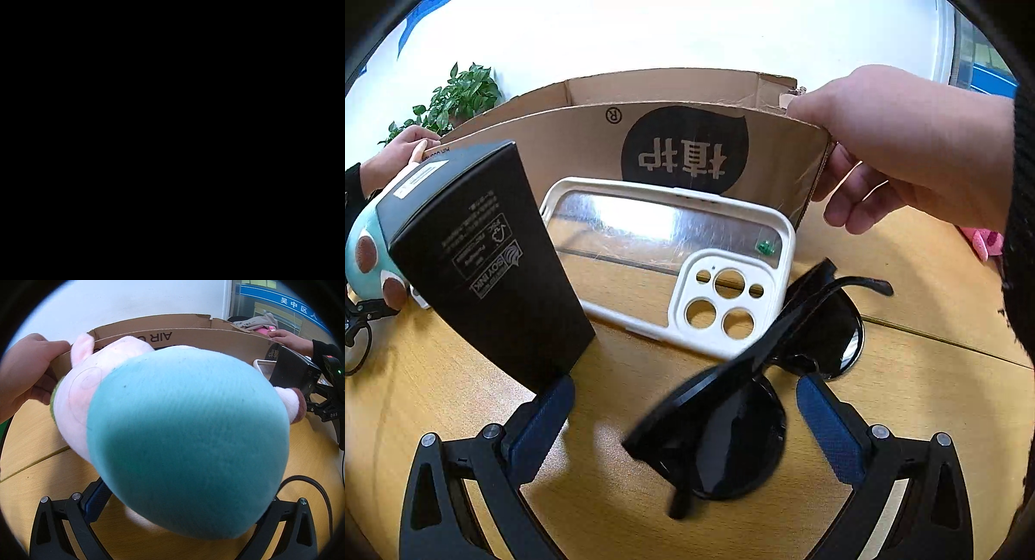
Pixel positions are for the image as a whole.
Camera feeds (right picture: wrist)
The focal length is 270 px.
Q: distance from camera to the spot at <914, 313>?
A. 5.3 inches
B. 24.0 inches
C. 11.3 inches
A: A
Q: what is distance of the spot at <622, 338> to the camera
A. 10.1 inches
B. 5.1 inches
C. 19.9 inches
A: B
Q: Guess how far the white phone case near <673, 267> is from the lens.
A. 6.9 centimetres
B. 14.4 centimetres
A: B
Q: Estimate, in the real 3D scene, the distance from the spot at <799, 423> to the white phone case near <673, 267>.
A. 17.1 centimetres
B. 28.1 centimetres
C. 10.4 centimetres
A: C
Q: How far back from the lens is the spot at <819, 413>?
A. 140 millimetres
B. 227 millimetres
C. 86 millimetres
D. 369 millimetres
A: C
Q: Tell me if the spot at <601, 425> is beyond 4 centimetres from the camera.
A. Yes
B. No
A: A
